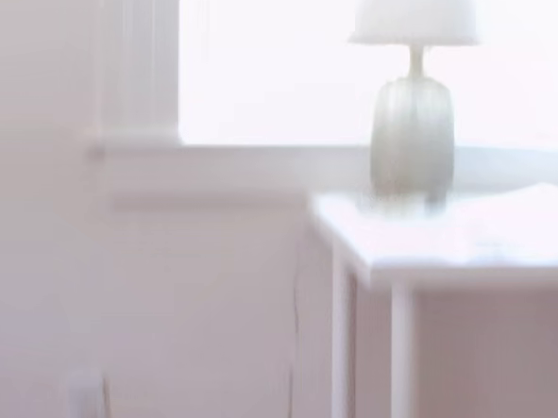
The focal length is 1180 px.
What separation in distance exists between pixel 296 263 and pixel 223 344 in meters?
0.203

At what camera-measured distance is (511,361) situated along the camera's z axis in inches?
84.49

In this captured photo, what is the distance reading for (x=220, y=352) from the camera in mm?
2148

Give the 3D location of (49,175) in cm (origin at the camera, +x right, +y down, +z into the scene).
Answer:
(-41.6, -6.2, 208.1)

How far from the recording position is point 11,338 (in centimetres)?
212.1

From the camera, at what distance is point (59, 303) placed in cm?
211.7

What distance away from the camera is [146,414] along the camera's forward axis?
216.1 centimetres

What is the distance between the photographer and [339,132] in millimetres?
2128

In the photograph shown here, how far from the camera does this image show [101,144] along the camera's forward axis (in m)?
2.072

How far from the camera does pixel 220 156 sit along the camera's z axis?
2.091 meters

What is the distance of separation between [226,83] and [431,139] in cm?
45.8

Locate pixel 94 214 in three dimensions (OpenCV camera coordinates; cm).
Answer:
(-33.3, 0.9, 209.6)

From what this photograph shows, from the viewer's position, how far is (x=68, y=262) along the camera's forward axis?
2.107m

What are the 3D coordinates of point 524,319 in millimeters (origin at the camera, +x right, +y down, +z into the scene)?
(455, 205, 2133)
